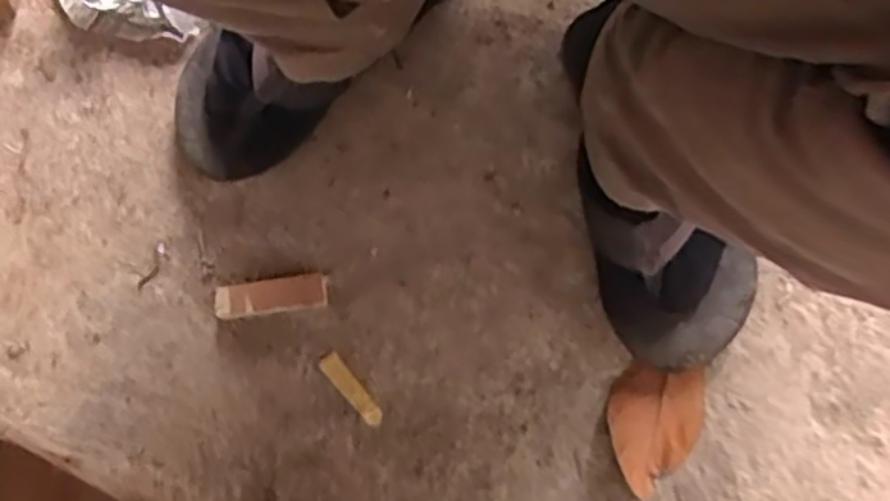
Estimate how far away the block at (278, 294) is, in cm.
61.7
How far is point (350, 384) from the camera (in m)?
0.605
